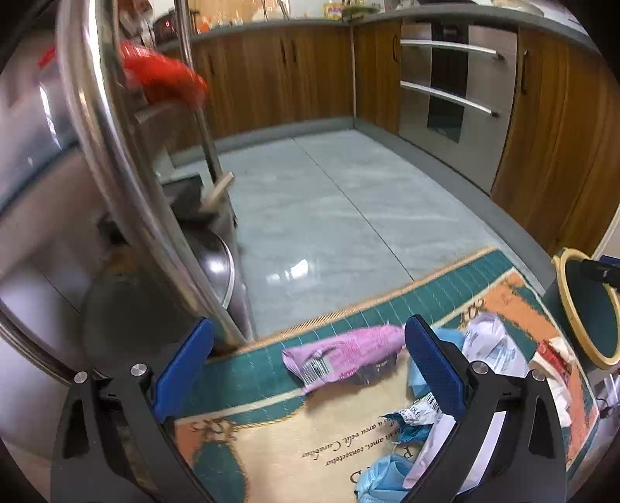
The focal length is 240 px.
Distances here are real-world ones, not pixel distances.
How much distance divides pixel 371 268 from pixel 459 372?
1.837 ft

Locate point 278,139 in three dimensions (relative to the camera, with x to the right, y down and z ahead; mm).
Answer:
(-184, -713, 1363)

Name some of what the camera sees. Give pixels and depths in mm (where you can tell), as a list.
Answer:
- oven (449,89): 612 mm
- pink wrapper (340,355): 186 mm
- steel shelf rack (115,154): 85 mm
- blue face mask (384,480)
- red bag (159,77): 179 mm

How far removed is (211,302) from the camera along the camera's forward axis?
194mm

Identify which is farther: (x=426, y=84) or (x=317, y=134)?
(x=317, y=134)

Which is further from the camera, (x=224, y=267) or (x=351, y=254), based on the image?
(x=351, y=254)

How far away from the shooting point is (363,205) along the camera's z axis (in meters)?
0.808

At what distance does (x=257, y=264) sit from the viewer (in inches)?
25.54

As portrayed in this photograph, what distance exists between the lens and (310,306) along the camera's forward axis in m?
0.544

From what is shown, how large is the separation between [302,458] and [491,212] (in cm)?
89.3

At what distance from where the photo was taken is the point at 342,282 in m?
0.585

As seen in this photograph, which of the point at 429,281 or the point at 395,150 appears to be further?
the point at 395,150

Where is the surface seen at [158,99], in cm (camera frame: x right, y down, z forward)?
(-18.5, -19.2, 20.6)

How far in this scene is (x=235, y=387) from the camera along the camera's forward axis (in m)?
0.204

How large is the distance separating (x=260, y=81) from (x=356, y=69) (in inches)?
23.11

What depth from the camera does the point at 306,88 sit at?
3.842ft

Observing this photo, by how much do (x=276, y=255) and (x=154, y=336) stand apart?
440 mm

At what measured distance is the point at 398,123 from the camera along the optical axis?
99.7 centimetres
